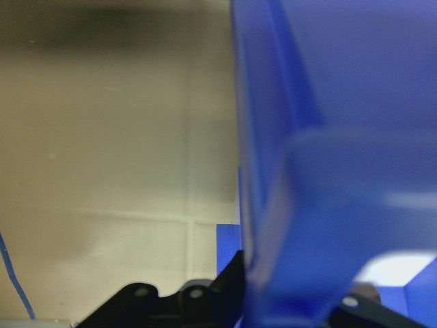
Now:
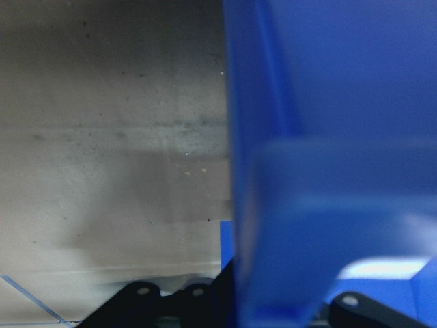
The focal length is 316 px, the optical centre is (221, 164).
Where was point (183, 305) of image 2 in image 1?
on the gripper
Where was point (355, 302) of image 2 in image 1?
on the gripper
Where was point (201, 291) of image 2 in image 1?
on the gripper
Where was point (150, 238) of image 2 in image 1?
hidden
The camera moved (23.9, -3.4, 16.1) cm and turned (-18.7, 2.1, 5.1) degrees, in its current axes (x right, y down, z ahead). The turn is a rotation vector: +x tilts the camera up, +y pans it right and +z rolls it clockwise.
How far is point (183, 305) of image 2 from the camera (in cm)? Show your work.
Match in image 1: it moves with the camera, so can't triangulate
Depth by eye ≈ 10.4 cm
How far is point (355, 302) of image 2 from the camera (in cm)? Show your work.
Match in image 1: it moves with the camera, so can't triangulate
Depth by eye ≈ 10.3 cm
